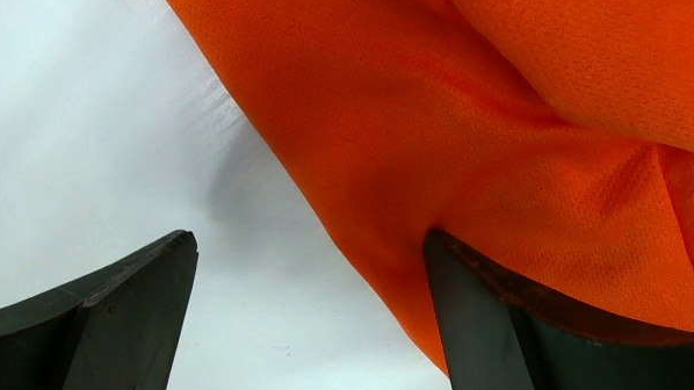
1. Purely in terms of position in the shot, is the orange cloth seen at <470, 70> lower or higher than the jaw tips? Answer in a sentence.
The orange cloth seen at <470, 70> is higher in the shot.
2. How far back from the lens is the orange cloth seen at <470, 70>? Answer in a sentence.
The distance from the camera to the orange cloth seen at <470, 70> is 4.6 in.
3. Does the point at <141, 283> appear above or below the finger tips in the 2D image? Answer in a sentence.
The point at <141, 283> appears below the finger tips in the 2D image.
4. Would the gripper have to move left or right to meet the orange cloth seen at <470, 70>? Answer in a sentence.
Relative to the end effector, the orange cloth seen at <470, 70> falls on the right.
